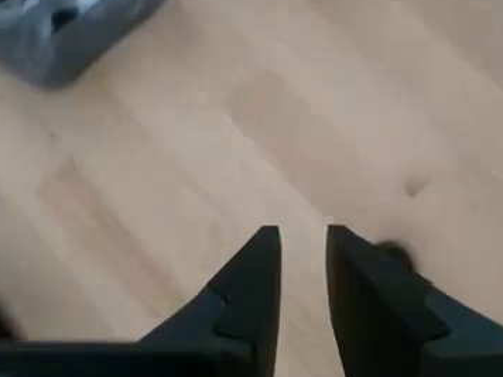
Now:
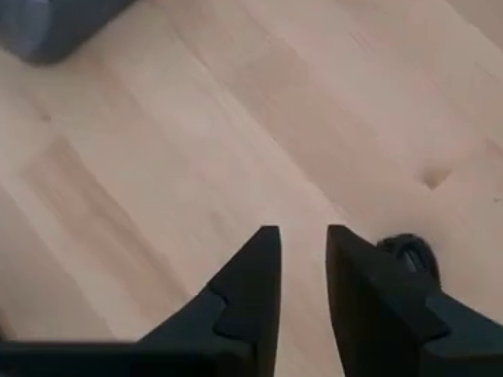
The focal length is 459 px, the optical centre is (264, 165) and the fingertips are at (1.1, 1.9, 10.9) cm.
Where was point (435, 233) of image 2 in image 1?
[417, 239]
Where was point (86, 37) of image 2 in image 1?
[90, 63]
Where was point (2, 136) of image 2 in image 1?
[14, 157]
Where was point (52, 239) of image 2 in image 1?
[63, 251]
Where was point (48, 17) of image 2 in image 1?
[55, 48]
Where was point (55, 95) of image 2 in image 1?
[63, 117]
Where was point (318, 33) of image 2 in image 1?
[305, 54]
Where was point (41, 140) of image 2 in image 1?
[51, 161]
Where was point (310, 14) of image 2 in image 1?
[297, 36]
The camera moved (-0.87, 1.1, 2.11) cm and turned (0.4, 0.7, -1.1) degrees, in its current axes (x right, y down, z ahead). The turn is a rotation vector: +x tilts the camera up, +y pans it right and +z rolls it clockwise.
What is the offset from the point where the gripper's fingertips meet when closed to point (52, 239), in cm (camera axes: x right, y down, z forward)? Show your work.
In image 1: (63, 251)
Lens distortion: small
Without the rotation = (63, 251) rotated by (-0.4, -0.7, 1.1) degrees = (54, 251)
Parallax in y = 251 - 239 = 12 px
Pixels from centre = 251 - 165 = 86 px
Depth = (focal length * move down - pixels from centre * move ahead) / parallax = (459 * 1.1 - 86 * 2.11) / 12 = (504.9 - 181.46) / 12 = 323.44 / 12 = 27.0 cm
Right of the camera = (x - centre x) * depth / focal length = (52 - 264) * 27.0 / 459 = -12.5 cm
Down from the camera = (y - centre y) * depth / focal length = (239 - 165) * 27.0 / 459 = 4.4 cm
From the fingertips = (right, down, depth) - fingertips = (-12.5, 4.4, 27.0) - (1.1, 1.9, 10.9) = (-13.6, 2.5, 16.1) cm
Between the fingers? no
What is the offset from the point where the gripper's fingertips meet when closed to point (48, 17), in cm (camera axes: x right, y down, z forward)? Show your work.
In image 1: (55, 48)
Lens distortion: small
Without the rotation = (55, 48) rotated by (-0.4, -0.7, 1.1) degrees = (51, 47)
Parallax in y = 47 - 17 = 30 px
Pixels from centre = 47 - 165 = -118 px
Depth = (focal length * move down - pixels from centre * move ahead) / parallax = (459 * 1.1 - (-118) * 2.11) / 30 = (504.9 - (-248.98)) / 30 = 753.88 / 30 = 25.1 cm
Right of the camera = (x - centre x) * depth / focal length = (48 - 264) * 25.1 / 459 = -11.8 cm
Down from the camera = (y - centre y) * depth / focal length = (17 - 165) * 25.1 / 459 = -8.1 cm
From the fingertips = (right, down, depth) - fingertips = (-11.8, -8.1, 25.1) - (1.1, 1.9, 10.9) = (-12.9, -10.0, 14.2) cm
Between the fingers? no
